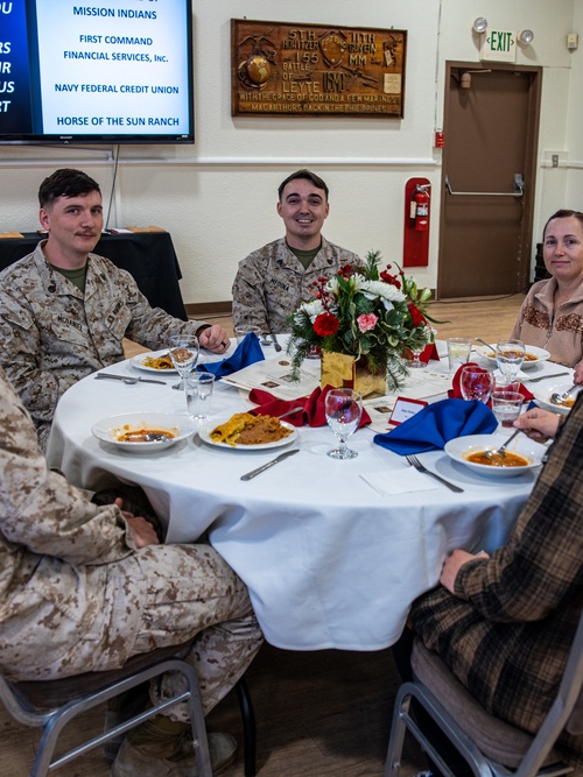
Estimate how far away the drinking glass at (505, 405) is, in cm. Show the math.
Edge pixels: (507, 388), (507, 427)
Real size across the line of sight ≈ 9.1 cm
Size in pixels = 427 - 388 = 39 px
Focal length ≈ 830 px
Depth = focal length · real size / size in pixels = 830 · 9.1 / 39 = 193.7 cm
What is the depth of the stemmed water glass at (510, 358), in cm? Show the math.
Edge pixels: (510, 340), (510, 382)
Real size across the line of sight ≈ 11.6 cm
Size in pixels = 382 - 340 = 42 px
Depth = focal length · real size / size in pixels = 830 · 11.6 / 42 = 229.2 cm
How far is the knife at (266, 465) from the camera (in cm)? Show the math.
Edge pixels: (241, 480), (298, 448)
Real size across the line of sight ≈ 13.9 cm
Size in pixels = √((298 - 241)² + (480 - 448)²) = 65 px
Depth = focal length · real size / size in pixels = 830 · 13.9 / 65 = 177.5 cm
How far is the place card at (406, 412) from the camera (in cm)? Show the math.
Edge pixels: (389, 424), (423, 400)
Real size across the line of sight ≈ 10.4 cm
Size in pixels = √((423 - 389)² + (424 - 400)²) = 42 px
Depth = focal length · real size / size in pixels = 830 · 10.4 / 42 = 205.5 cm
